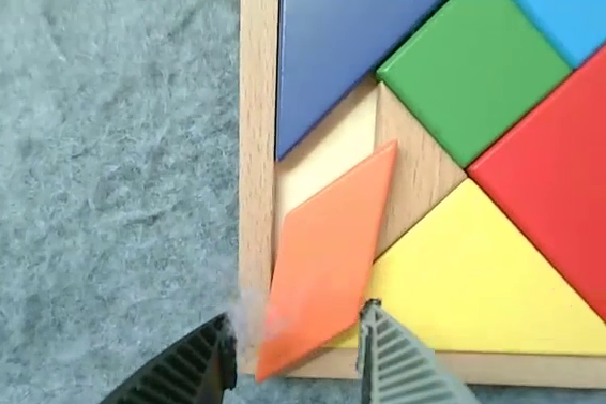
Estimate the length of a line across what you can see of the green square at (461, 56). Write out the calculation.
Real size ≈ 3.5 cm
Opposite edges: (428, 20), (519, 120)
Size in the image = sqrt((519 - 428)^2 + (120 - 20)^2) = 135 px
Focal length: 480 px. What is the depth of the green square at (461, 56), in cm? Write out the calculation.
Depth = focal length * real size / size in the image = 480 * 3.5 / 135 = 12.4 cm
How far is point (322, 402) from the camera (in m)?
0.15
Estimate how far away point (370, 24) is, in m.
0.13
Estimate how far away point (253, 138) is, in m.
0.14
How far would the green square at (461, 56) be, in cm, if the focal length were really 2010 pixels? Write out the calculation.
Depth = focal length * real size / size in the image = 2010 * 3.5 / 135 = 52.1 cm
